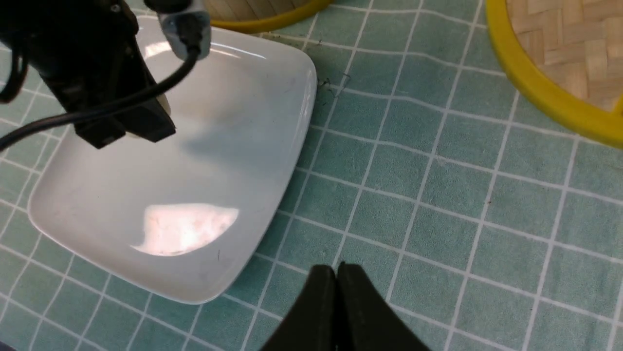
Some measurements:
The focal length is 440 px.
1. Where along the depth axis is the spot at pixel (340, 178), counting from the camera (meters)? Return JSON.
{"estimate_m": 0.362}
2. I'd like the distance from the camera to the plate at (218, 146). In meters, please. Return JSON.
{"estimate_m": 0.397}
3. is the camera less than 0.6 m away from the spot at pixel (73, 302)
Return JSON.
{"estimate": true}
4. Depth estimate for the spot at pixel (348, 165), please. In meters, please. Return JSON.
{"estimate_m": 0.363}
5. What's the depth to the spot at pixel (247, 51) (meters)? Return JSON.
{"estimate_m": 0.405}
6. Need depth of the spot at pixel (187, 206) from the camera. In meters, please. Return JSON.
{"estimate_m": 0.388}
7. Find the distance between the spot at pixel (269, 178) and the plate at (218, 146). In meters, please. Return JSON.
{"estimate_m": 0.061}
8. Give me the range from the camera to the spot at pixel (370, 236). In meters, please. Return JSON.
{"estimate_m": 0.342}
